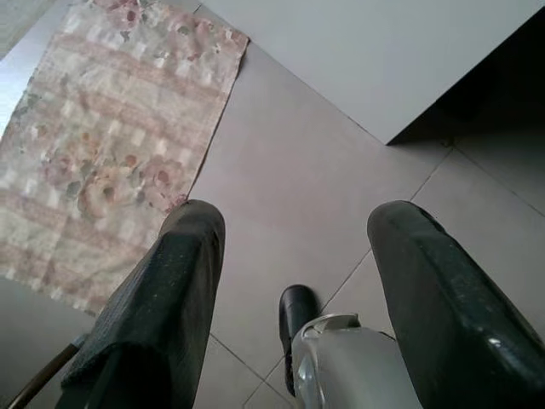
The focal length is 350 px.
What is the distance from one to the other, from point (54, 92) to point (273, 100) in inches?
17.16

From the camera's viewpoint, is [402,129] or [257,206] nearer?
[402,129]

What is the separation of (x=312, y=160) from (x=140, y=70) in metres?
0.38

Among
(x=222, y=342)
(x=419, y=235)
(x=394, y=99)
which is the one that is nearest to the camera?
(x=419, y=235)

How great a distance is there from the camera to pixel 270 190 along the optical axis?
66.2 centimetres

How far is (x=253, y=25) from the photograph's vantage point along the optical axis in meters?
0.62

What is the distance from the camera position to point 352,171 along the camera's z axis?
660 mm

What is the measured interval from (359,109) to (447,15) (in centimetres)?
28.7

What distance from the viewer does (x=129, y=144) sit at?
26.45 inches

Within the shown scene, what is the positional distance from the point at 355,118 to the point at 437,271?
0.62 m

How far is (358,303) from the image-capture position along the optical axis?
64.4 cm

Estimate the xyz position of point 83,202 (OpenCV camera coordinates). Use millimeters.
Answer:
(-368, -7, 664)

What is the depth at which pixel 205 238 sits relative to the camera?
0.07 meters

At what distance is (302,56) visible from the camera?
0.59 m

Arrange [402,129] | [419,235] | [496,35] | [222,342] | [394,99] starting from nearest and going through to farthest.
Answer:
1. [419,235]
2. [496,35]
3. [394,99]
4. [402,129]
5. [222,342]

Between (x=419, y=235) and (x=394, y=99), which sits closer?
(x=419, y=235)

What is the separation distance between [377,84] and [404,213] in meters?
0.47

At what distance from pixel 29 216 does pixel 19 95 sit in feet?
0.81

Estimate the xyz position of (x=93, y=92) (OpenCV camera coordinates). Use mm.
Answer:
(-359, -225, 682)

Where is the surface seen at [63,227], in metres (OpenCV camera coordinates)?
(-0.405, 0.041, 0.662)

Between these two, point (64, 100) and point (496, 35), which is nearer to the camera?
point (496, 35)

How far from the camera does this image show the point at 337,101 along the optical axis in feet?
2.12

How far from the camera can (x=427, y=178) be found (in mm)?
657
